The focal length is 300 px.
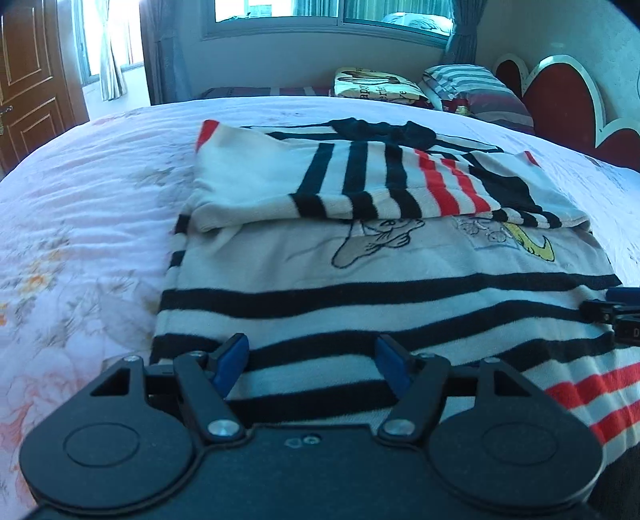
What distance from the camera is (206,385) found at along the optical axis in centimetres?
7.9

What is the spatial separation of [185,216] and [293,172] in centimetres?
10.5

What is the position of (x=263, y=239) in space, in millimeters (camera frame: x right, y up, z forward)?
(-33, 22, 202)

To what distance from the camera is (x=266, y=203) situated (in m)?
0.197

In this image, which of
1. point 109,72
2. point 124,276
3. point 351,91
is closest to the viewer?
point 124,276

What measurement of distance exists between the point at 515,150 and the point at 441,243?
1.273 ft

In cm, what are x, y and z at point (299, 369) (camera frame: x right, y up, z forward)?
(-0.6, -4.8, 14.2)

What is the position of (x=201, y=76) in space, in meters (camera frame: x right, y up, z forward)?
(-0.698, 1.238, 1.499)

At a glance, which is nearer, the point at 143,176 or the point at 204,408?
the point at 204,408

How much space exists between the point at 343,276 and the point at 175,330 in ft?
0.345

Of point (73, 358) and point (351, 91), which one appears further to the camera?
point (351, 91)

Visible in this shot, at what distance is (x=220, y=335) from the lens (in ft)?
0.490

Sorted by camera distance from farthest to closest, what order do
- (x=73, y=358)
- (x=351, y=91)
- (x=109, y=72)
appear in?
(x=109, y=72)
(x=351, y=91)
(x=73, y=358)

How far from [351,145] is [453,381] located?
0.269m

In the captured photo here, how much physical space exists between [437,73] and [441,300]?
5.981ft

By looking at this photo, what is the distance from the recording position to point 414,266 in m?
0.196

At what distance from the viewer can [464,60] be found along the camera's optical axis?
141.6cm

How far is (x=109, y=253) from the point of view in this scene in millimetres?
195

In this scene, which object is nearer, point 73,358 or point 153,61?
point 73,358

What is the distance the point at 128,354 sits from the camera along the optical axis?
140 millimetres

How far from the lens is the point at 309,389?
13.5 cm

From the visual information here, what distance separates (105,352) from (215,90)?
6.109 feet

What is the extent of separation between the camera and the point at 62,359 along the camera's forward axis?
0.420ft
